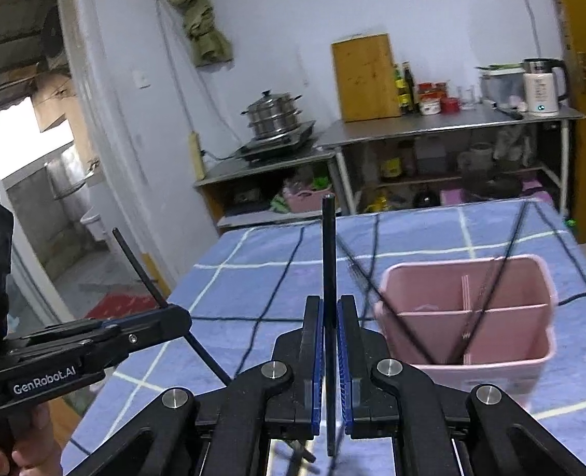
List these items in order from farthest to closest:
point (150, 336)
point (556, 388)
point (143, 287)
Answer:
point (143, 287) > point (556, 388) > point (150, 336)

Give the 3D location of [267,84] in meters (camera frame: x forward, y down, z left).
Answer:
(1.647, -0.858, 0.156)

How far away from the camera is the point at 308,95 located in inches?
63.68

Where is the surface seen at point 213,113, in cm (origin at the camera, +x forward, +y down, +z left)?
(168.7, -69.8, 46.2)

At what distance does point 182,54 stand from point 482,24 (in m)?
1.569

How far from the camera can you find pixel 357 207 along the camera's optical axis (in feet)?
4.830

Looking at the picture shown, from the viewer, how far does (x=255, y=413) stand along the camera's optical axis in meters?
0.065

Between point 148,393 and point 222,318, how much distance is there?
18.0 centimetres

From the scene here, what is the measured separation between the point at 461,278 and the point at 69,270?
3.846m

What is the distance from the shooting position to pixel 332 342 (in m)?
0.114

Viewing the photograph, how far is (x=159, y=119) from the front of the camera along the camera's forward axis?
132.6 centimetres

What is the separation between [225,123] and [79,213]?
8.008ft

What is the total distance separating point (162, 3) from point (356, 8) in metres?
1.028

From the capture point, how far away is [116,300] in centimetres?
207.7

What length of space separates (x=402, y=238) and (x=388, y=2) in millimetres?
1373

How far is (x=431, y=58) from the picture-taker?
130.0 cm

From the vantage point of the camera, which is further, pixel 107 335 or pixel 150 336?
pixel 150 336

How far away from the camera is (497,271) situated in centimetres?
24.0

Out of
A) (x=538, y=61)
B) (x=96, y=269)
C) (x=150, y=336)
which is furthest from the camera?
(x=96, y=269)

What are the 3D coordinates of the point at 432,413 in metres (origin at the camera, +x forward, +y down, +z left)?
(0.059, 0.040, -0.030)

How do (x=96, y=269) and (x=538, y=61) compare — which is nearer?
(x=538, y=61)

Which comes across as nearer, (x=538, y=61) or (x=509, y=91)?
(x=538, y=61)

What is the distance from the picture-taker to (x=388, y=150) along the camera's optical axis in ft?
4.959
